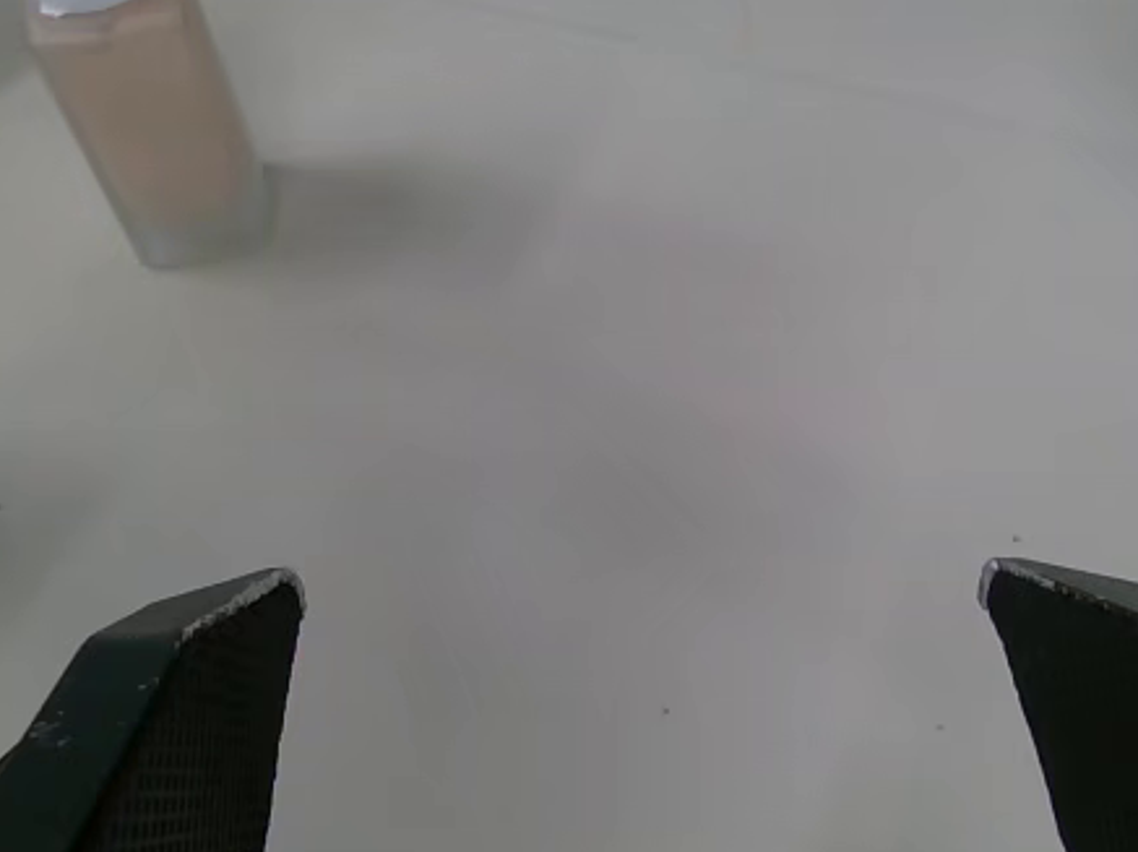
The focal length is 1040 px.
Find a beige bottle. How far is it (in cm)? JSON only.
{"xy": [118, 29], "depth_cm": 20.3}
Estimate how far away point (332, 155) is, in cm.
26.2
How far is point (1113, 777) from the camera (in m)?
0.08
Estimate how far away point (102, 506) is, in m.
0.21
